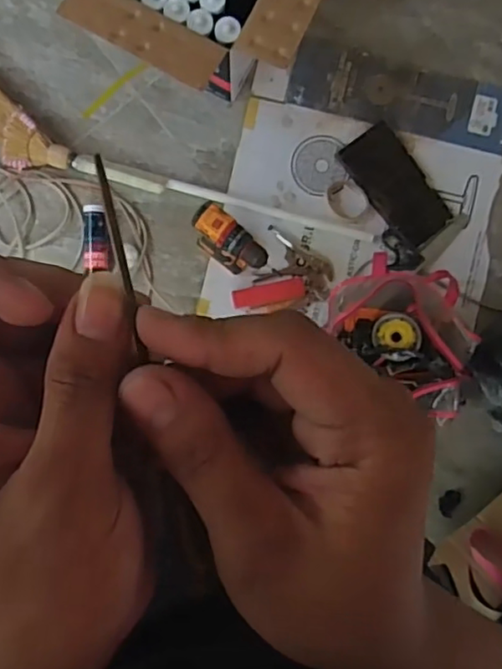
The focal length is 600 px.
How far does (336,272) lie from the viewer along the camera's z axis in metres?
1.304

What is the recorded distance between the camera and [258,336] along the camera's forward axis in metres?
0.165

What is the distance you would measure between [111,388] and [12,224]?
1225mm

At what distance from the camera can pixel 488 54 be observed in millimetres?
1314

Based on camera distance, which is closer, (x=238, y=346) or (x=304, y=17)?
(x=238, y=346)

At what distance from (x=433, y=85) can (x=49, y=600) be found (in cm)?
138.0

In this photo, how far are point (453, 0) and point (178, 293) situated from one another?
907mm

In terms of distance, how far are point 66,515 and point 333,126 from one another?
127.1 centimetres

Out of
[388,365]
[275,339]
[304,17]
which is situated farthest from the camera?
[388,365]

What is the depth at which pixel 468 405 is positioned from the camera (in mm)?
1315

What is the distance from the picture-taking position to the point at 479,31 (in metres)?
1.327

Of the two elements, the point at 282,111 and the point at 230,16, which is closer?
the point at 230,16

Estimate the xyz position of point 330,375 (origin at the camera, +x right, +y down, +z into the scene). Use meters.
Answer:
(0.021, 0.011, 0.163)

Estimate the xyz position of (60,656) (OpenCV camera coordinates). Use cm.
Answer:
(-5.3, 9.0, 16.8)

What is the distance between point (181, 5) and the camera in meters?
1.080

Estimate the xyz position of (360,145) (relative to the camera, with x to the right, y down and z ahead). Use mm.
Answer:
(234, -406, 1279)

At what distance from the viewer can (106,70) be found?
127.5 centimetres

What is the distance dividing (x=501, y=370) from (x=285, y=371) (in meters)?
1.091

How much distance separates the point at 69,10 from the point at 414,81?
2.406 ft

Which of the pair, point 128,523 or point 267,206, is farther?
point 267,206

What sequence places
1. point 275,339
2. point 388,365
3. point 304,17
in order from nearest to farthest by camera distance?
1. point 275,339
2. point 304,17
3. point 388,365

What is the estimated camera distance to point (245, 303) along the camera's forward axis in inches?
50.10

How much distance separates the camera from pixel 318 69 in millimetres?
1290
